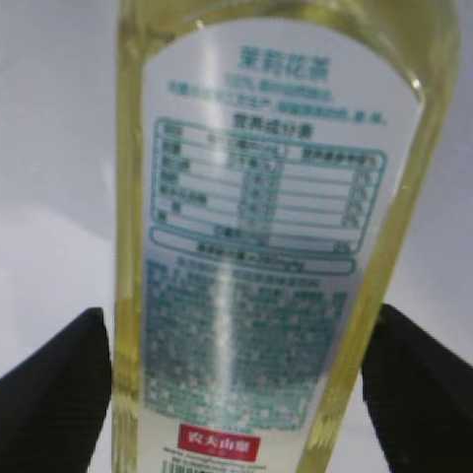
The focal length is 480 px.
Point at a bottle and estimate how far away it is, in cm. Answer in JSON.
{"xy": [282, 120], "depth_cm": 7.2}
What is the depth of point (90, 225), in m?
0.155
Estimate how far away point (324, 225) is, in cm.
8.2
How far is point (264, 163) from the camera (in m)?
0.075
